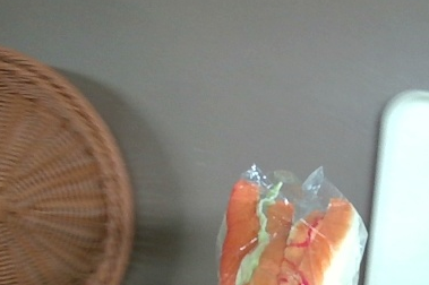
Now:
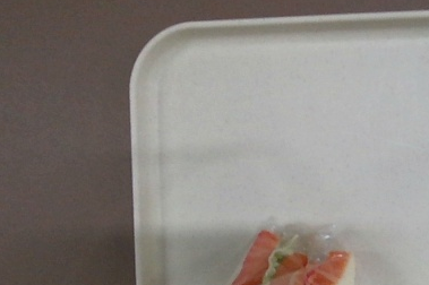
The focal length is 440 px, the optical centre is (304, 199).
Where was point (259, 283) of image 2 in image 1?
moved
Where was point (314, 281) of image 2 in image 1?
moved
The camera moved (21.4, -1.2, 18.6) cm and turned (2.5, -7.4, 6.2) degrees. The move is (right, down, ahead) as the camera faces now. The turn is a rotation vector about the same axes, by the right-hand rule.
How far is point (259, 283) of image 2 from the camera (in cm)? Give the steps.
In image 1: it moved, so can't triangulate
Depth by eye ≈ 19.6 cm
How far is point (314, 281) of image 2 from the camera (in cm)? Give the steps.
In image 1: it moved, so can't triangulate
Depth by eye ≈ 18.8 cm
